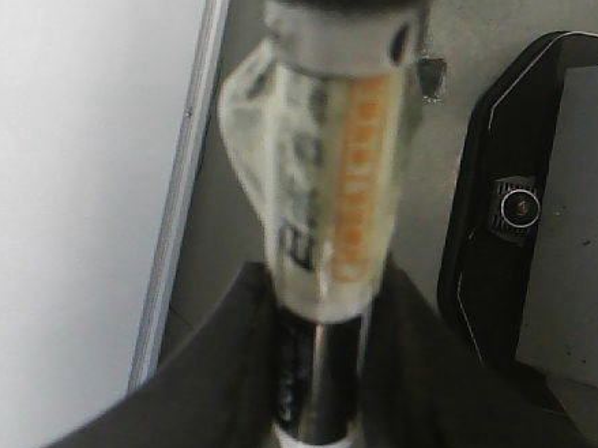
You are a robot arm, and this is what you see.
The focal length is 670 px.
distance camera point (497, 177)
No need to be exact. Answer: The depth is 0.89 m.
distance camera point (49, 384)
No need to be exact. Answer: The depth is 0.36 m.
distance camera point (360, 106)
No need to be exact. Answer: The depth is 0.07 m.
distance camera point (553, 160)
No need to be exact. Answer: The depth is 0.81 m.
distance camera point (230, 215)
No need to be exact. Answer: The depth is 1.06 m.
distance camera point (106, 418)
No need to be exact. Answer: The depth is 0.07 m.
